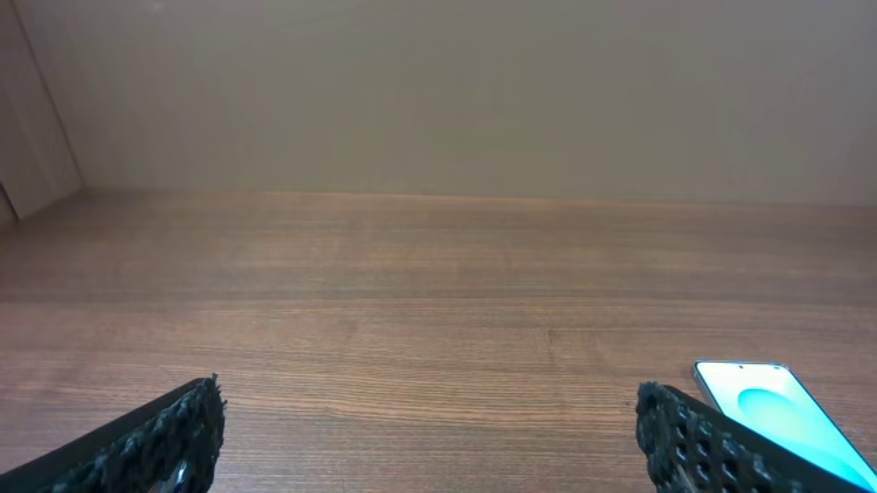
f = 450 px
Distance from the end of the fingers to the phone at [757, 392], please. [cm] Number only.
32.3

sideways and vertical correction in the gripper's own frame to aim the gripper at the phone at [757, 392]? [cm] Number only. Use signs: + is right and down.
[22.7, 15.8]

